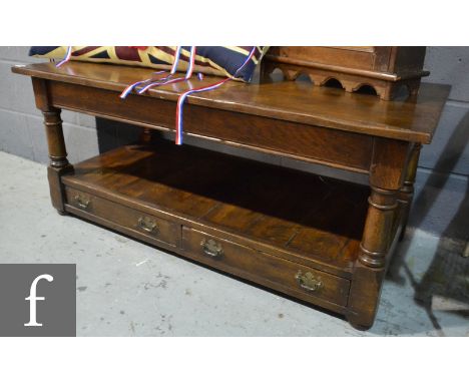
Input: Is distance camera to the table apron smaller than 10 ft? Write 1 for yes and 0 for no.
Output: 1
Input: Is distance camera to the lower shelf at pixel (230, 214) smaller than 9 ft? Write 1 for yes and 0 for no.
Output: 1
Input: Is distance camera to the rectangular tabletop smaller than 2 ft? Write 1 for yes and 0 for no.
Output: 0
